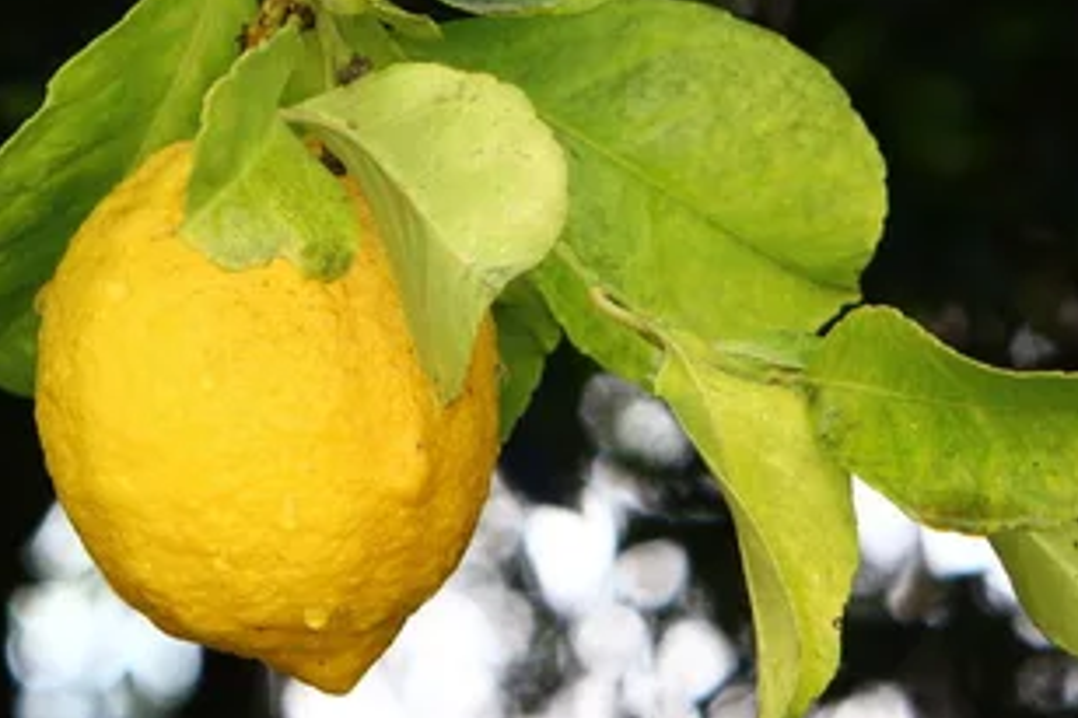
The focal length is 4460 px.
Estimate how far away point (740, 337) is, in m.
0.628
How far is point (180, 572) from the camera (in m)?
0.622
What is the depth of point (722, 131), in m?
0.633
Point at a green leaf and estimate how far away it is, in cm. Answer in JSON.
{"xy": [75, 159], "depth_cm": 64.5}
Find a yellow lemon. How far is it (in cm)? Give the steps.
Pixel: (257, 439)
Edge pixels: (75, 236), (411, 607)
Size in pixels = √((411 − 75)² + (607 − 236)²) = 501 px
Real size ≈ 6.9 cm
Distance from the camera = focal length × real size ÷ size in pixels = 4460 × 6.9 ÷ 501 = 61.4 cm
